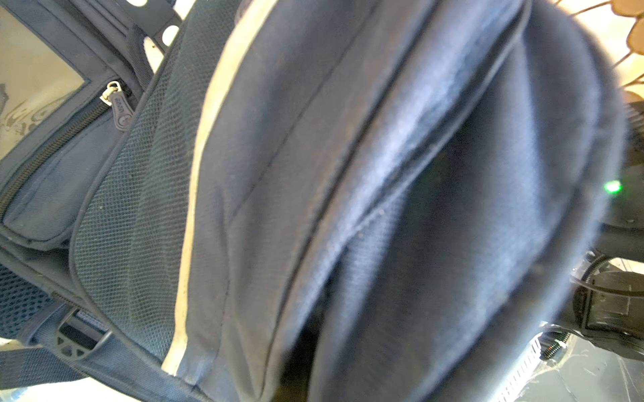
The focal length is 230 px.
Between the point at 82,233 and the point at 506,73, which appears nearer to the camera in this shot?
the point at 506,73

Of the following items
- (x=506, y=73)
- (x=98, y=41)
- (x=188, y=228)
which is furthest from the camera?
(x=98, y=41)

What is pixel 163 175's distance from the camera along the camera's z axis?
10.8 cm

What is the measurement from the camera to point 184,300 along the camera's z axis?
0.105 meters

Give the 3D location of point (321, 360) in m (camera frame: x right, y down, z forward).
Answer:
(0.000, 0.043, 0.065)

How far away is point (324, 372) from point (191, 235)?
73mm

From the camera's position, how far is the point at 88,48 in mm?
162

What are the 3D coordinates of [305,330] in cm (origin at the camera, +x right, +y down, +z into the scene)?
(-0.5, 3.6, 6.6)

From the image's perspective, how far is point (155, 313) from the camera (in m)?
0.119

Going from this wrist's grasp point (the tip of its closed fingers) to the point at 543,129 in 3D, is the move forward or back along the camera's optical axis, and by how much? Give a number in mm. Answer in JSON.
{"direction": "back", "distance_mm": 42}

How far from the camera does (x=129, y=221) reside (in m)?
0.124

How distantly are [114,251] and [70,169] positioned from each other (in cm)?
9.9

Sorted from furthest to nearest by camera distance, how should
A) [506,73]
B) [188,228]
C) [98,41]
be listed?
1. [98,41]
2. [188,228]
3. [506,73]

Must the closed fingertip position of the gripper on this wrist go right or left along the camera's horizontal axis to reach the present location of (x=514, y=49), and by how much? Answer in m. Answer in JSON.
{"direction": "right", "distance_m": 0.045}

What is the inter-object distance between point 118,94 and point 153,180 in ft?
0.331

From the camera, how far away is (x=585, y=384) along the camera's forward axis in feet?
1.258

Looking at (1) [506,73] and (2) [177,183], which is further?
(2) [177,183]

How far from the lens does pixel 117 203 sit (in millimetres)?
125

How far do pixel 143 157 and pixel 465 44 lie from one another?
0.145 meters

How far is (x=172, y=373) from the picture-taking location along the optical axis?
11.4cm

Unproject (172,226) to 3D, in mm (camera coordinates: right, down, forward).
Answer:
(-72, 12, 108)

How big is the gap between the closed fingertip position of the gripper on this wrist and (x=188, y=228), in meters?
0.070

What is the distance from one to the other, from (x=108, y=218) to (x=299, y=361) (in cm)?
13.3

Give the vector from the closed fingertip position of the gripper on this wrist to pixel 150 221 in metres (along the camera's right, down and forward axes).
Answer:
(-0.087, -0.041, 0.021)

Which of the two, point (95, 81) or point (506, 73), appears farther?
point (95, 81)

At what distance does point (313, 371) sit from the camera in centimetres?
6.5

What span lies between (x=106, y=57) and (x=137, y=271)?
0.492 ft
